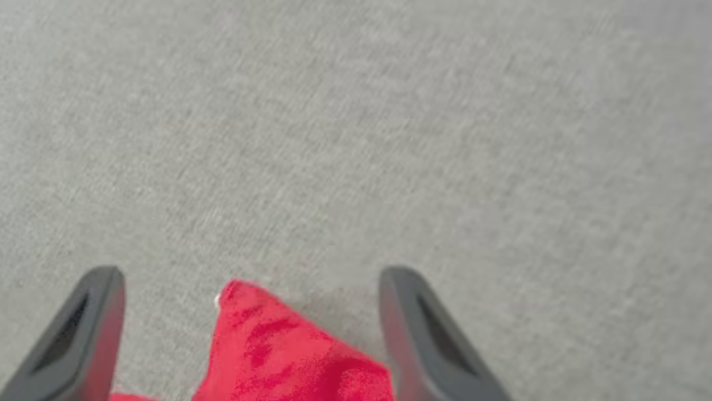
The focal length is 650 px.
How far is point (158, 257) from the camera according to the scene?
0.254 metres

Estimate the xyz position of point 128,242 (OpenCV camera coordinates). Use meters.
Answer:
(-0.096, 0.017, 0.264)

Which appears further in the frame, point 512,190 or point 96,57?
point 96,57

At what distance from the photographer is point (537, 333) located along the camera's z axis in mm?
199

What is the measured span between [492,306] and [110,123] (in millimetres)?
201

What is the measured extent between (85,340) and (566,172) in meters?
0.174

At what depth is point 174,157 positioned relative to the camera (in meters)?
0.279

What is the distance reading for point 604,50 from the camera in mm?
243

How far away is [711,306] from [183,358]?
0.543 feet

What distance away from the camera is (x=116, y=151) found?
0.293m

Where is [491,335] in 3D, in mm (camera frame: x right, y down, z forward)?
(40, 41, 202)

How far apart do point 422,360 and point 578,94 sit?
0.562ft

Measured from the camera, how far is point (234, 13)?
0.316m

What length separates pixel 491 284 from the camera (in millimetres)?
210

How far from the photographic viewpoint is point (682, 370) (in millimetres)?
183

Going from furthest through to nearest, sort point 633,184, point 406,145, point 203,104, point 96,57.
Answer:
point 96,57
point 203,104
point 406,145
point 633,184

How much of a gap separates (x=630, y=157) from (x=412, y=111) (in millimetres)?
75

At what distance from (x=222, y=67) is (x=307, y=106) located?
0.184 feet

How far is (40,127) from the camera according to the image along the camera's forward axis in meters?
0.322

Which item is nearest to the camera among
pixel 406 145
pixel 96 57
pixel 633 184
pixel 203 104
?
pixel 633 184

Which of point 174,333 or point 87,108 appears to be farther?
point 87,108

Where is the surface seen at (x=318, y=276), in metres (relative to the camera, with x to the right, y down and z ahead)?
(-0.013, 0.027, 0.229)

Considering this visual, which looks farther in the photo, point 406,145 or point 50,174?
point 50,174
